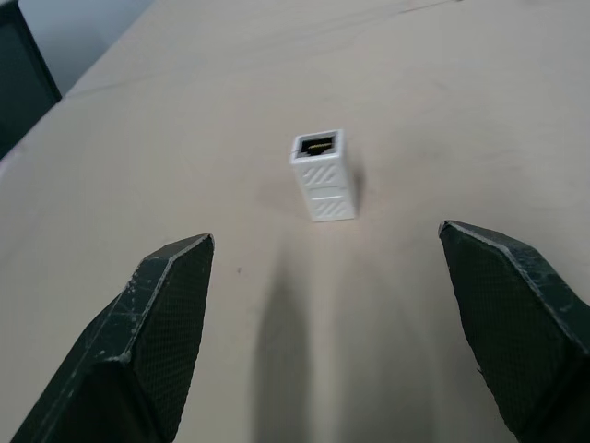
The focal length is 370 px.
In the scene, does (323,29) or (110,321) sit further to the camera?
(323,29)

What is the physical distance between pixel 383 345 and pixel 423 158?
3.31 inches

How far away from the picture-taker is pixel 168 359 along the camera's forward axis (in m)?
0.068

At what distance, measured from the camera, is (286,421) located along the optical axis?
0.335ft

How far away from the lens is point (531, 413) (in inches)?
2.52

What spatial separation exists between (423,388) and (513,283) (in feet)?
0.141

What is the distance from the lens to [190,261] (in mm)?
81

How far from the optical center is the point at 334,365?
0.108 meters

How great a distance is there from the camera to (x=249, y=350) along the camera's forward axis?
0.390ft

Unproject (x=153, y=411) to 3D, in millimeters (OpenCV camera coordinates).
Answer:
(-25, 33, 63)

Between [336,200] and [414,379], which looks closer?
[414,379]

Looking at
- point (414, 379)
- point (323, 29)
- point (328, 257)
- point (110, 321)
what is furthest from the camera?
point (323, 29)

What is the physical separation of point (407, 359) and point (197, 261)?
6.4 centimetres

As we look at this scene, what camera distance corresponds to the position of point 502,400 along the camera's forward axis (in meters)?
0.071

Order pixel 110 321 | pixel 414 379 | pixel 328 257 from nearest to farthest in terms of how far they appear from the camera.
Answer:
pixel 110 321 → pixel 414 379 → pixel 328 257

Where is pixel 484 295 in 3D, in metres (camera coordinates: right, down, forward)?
(0.041, 0.016, 0.077)

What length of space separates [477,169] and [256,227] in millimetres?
92

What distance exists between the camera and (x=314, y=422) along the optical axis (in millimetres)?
100

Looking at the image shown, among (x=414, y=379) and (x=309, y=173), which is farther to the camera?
(x=309, y=173)

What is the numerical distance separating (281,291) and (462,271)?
6.4 centimetres

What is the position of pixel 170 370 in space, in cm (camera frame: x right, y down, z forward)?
(-2.4, 2.8, 6.8)

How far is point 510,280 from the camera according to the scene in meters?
0.069
